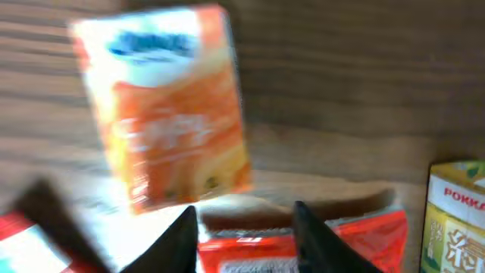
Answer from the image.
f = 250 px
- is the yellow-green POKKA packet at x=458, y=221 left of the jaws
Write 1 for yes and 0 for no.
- 0
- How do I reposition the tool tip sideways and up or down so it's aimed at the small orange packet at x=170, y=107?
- 1.0 in left, 1.6 in up.
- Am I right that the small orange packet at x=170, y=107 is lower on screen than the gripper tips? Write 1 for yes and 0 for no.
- 0.
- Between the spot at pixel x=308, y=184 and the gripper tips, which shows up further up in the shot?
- The spot at pixel x=308, y=184.
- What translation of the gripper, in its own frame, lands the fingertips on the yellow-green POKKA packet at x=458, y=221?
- 4.4 in right, 0.8 in down, 1.0 in forward.
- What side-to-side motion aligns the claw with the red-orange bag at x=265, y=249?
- 0.5 in right.
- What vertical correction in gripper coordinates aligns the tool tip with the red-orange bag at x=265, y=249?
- 1.1 in down.
